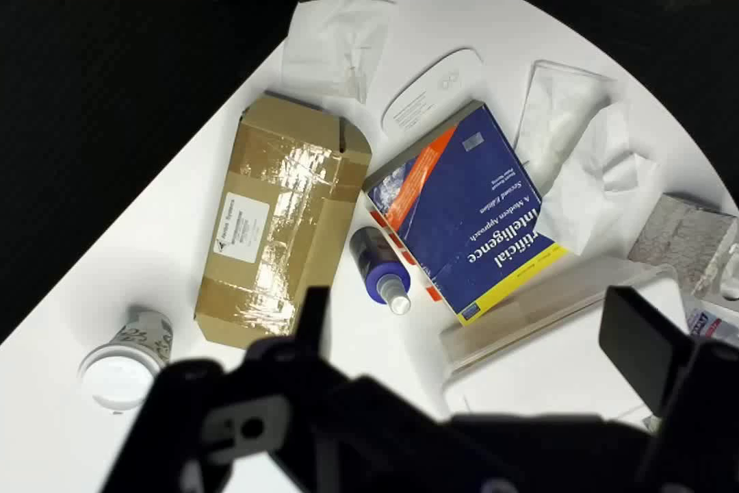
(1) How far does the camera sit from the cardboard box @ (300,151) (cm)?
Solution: The cardboard box @ (300,151) sits about 56.8 centimeters away.
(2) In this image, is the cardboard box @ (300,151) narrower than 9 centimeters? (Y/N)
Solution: N
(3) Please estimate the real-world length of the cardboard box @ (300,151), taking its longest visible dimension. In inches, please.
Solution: It measures roughly 12.2 inches.
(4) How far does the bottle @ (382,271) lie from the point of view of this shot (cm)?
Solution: Approximately 54.4 centimeters.
